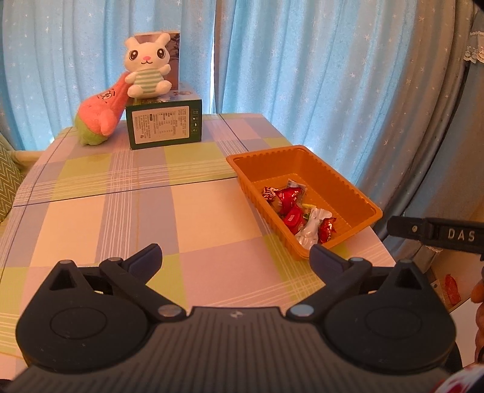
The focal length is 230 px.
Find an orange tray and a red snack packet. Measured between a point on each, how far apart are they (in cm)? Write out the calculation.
Orange tray: pixel (259, 169), depth ≈ 49.8 cm
Red snack packet: pixel (295, 221), depth ≈ 36.8 cm
Gap across the image ≈ 10.9 cm
Depth gap = 49.8 - 36.8 = 13.0 cm
Total distance = √(gap across the image² + depth gap²) = √(10.9² + 13.0²) = 17.0 cm
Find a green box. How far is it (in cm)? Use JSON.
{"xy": [168, 119], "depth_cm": 55.1}
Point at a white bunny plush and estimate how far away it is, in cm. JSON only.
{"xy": [147, 60], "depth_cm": 46.8}
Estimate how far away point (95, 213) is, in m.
0.38
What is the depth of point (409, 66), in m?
0.72
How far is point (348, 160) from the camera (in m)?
1.01
